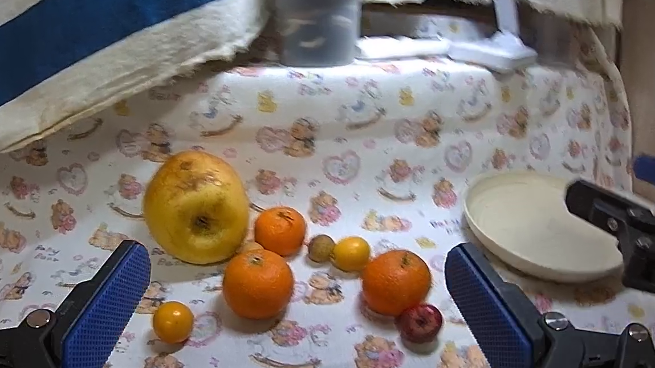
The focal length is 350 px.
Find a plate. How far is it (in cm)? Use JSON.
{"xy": [517, 213], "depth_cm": 30.7}
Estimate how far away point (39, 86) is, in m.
0.223
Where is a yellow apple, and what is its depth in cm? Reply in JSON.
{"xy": [197, 203], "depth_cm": 24.1}
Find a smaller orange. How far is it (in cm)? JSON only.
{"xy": [279, 228], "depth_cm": 27.3}
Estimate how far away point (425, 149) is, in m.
0.341
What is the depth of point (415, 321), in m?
0.187
